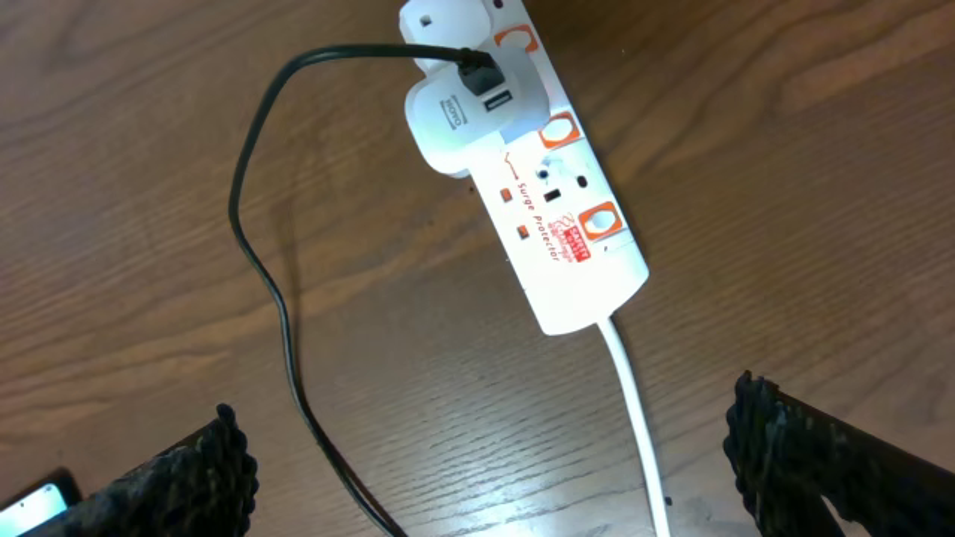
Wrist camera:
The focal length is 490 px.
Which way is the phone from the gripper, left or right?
Left.
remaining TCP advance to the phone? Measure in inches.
6.6 inches.
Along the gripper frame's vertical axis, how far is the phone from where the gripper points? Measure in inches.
8.7 inches down.
